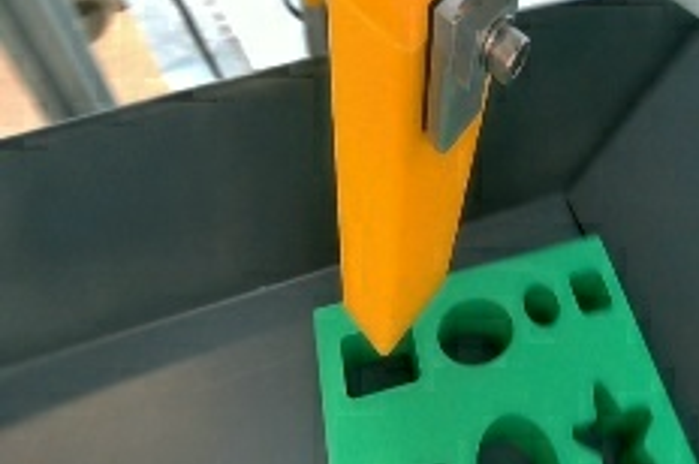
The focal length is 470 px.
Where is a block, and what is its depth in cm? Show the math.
Pixel: (528, 414)
Endpoints: (325, 432), (667, 398)
Span in the image = sqrt((667 - 325)^2 + (432 - 398)^2) = 344 px
Real span: about 23.1 cm
Depth = focal length * real span / span in the image = 470 * 23.1 / 344 = 31.6 cm
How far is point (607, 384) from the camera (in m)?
0.320
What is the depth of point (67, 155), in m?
0.310
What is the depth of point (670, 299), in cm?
36.7
